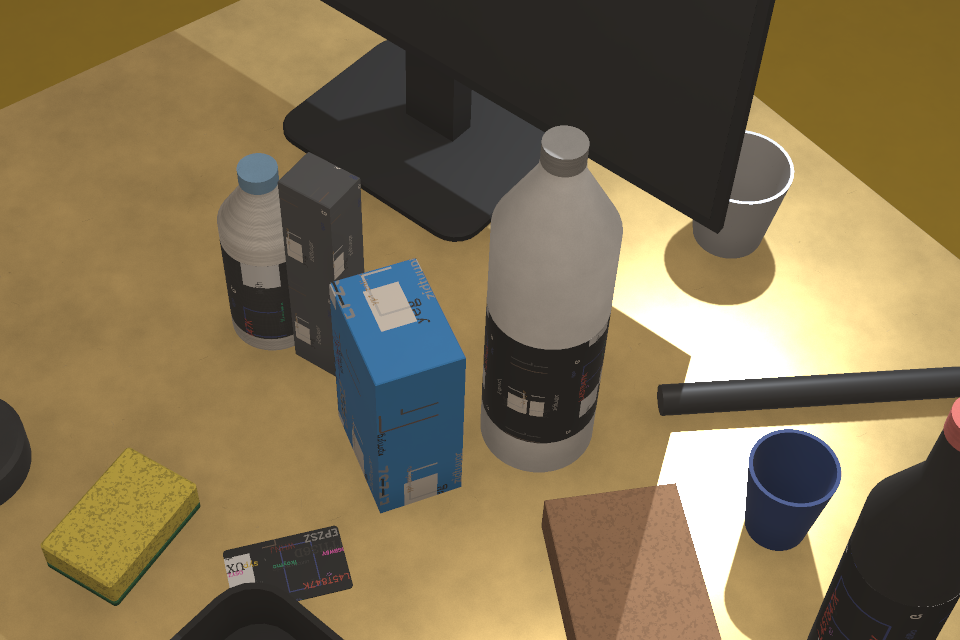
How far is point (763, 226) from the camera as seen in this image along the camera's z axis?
1.293m

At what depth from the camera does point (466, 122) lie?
4.559 ft

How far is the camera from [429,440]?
1.107 metres

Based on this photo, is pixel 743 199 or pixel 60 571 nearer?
pixel 60 571

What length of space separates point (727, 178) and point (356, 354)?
12.48 inches

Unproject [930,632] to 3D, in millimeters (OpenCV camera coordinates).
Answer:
(287, 199, 990)

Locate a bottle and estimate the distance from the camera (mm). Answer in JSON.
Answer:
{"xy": [256, 256], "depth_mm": 1159}

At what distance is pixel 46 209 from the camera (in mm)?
1337

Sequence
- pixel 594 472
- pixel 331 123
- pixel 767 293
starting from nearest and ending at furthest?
pixel 594 472 < pixel 767 293 < pixel 331 123

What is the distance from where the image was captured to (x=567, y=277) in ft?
3.293

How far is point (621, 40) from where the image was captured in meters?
1.147

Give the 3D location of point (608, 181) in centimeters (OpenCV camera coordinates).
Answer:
(11.4, -12.3, 137.7)

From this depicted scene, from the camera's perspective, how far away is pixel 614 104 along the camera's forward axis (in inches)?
47.10

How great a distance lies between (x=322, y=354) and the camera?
1.222 m

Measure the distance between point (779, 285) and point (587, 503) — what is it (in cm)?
30.0

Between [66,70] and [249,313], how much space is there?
1.749m

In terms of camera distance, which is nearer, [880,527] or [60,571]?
[880,527]

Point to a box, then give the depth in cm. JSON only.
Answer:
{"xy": [398, 383], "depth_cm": 103.8}

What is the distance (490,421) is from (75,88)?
1.789ft
